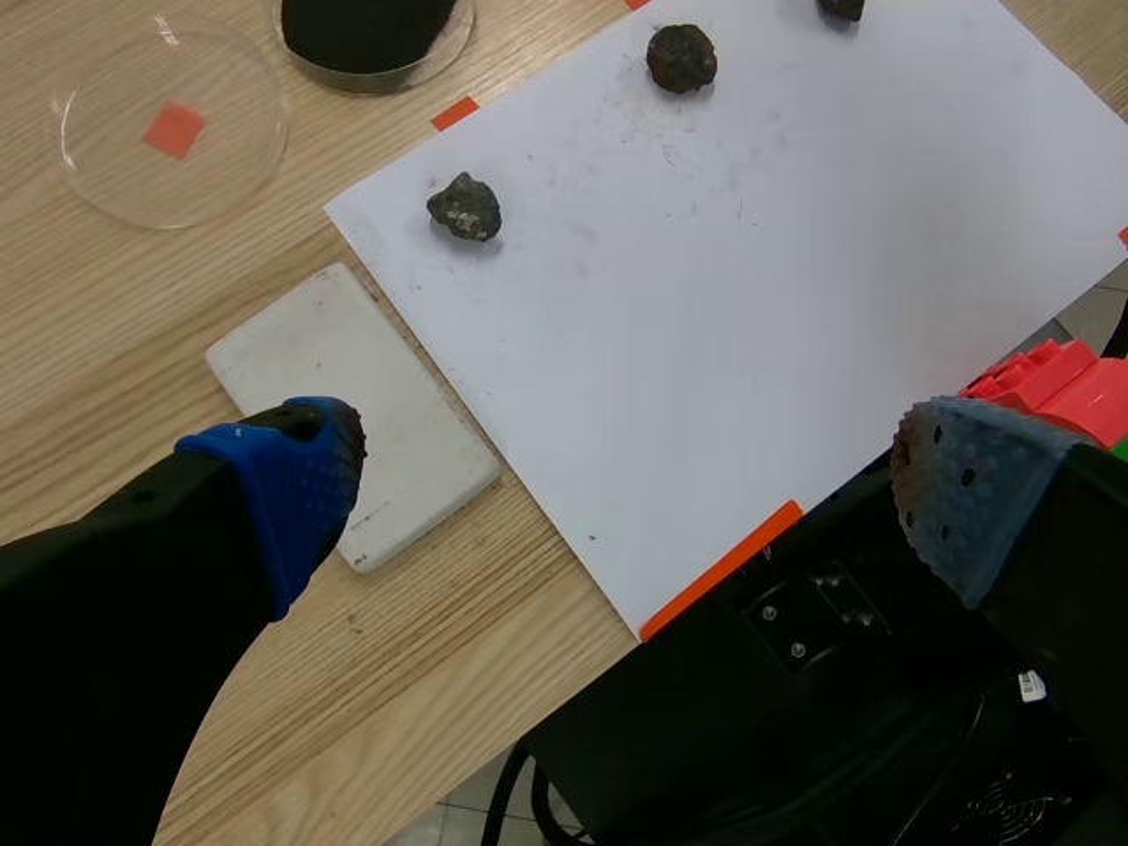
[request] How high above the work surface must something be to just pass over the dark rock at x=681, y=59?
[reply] 0.019 metres
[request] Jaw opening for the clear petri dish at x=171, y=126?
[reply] 0.092 metres
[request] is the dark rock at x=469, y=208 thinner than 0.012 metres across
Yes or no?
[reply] no
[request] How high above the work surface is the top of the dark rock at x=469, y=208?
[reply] 0.019 metres
